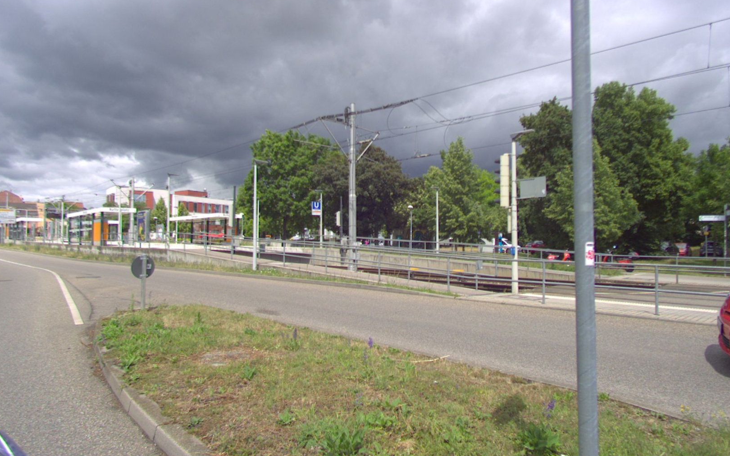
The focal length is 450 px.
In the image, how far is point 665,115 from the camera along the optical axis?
32.4m

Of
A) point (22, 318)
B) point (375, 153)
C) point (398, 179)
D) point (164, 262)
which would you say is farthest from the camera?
point (375, 153)

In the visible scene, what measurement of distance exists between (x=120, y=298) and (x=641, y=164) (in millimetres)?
32868

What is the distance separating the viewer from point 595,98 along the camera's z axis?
1883 millimetres

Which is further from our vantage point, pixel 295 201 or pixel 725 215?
pixel 295 201

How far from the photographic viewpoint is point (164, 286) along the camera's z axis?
13.0m

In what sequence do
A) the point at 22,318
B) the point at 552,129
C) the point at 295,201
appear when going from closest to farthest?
the point at 22,318
the point at 552,129
the point at 295,201

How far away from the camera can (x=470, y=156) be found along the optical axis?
33558 mm

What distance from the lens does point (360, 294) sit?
1109 cm

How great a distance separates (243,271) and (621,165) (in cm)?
2669

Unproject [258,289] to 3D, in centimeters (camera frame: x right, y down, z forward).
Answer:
(-291, 164, 1229)

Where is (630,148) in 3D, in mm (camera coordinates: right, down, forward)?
(18976, -5501, 32161)

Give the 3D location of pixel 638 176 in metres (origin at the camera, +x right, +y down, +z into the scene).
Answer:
(20.11, -3.69, 33.14)

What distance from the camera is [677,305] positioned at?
933cm

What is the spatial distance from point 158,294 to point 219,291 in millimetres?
1464

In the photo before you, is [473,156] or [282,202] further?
[282,202]

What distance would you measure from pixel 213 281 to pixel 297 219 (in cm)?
3867

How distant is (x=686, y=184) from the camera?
31.5m

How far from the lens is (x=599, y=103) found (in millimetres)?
1888

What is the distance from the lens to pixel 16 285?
45.0ft

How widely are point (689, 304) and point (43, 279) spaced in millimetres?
19309

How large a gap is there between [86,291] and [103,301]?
2.47m
